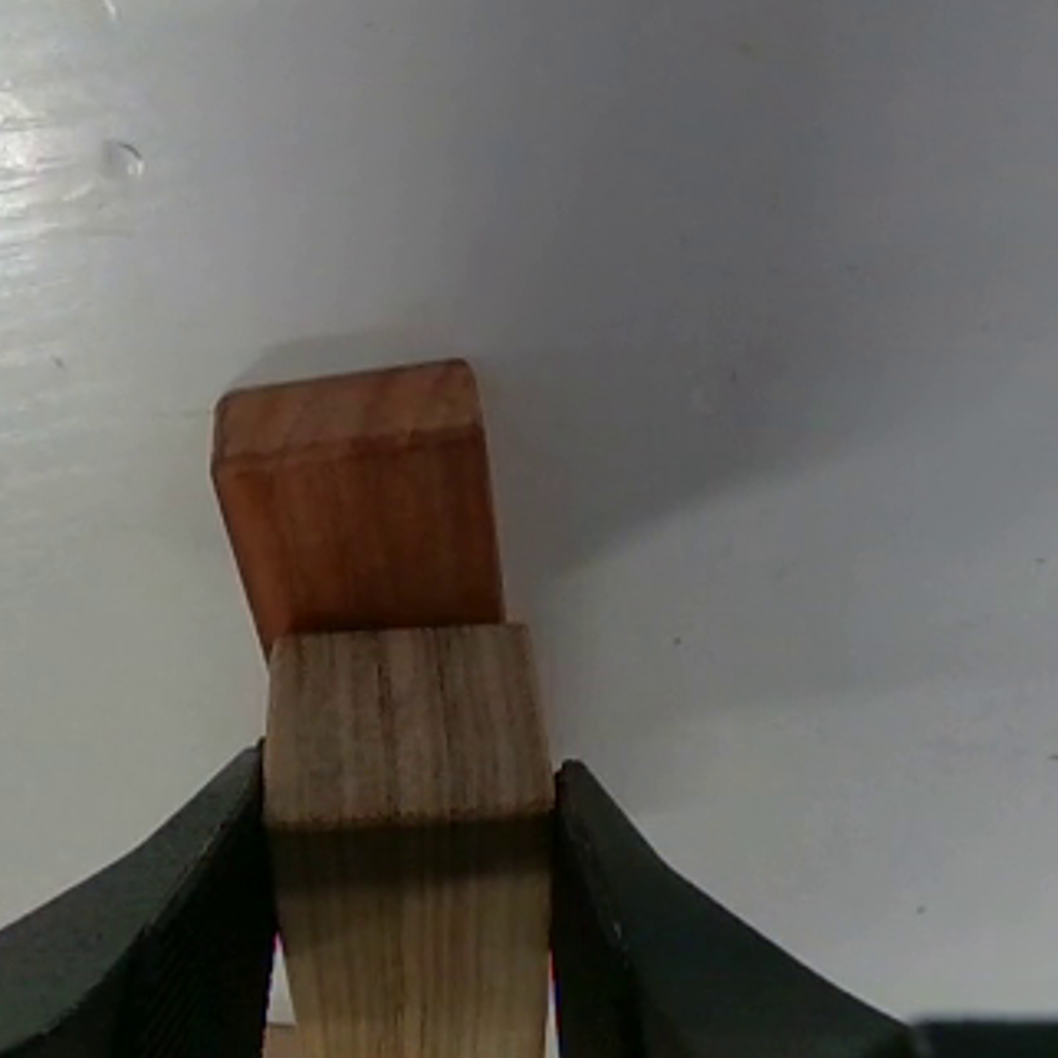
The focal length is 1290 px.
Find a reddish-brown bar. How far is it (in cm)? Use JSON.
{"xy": [359, 494], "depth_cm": 13.9}
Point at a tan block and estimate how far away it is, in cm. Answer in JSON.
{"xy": [405, 911], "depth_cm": 13.7}
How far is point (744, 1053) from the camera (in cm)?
6.5
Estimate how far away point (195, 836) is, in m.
0.11
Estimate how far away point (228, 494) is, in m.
0.14
